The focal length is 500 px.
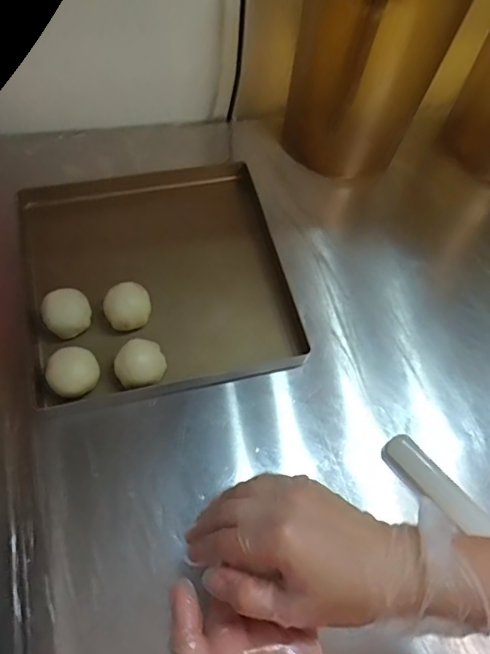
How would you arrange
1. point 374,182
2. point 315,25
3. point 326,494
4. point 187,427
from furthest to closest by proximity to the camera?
point 374,182, point 315,25, point 187,427, point 326,494

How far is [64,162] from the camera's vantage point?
0.676m

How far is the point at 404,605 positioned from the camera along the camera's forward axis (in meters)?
0.270

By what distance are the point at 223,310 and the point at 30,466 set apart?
10.09 inches

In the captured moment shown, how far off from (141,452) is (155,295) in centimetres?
19.0

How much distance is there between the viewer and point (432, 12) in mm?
506

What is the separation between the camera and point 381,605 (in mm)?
270

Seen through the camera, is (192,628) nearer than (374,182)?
Yes

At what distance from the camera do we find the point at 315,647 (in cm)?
29.1

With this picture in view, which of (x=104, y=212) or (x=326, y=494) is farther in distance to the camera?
(x=104, y=212)

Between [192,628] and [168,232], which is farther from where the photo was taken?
[168,232]

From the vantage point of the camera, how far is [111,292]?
524mm

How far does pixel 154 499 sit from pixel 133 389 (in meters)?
0.108

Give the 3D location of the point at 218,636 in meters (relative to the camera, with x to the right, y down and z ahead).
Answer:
(-0.015, 0.178, 0.288)

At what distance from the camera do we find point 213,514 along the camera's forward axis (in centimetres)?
31.2

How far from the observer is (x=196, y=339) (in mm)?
572

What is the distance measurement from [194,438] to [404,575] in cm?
26.8

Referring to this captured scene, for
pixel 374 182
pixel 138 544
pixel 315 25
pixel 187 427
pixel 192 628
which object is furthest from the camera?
pixel 374 182

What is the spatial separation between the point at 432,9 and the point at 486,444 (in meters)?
0.453

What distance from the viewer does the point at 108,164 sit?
67.3 cm

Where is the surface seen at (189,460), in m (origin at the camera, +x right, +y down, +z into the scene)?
(-0.054, 0.131, 0.492)

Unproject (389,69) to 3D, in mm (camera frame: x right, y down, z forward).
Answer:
(164, -292, 568)

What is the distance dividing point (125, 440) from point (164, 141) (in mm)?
418
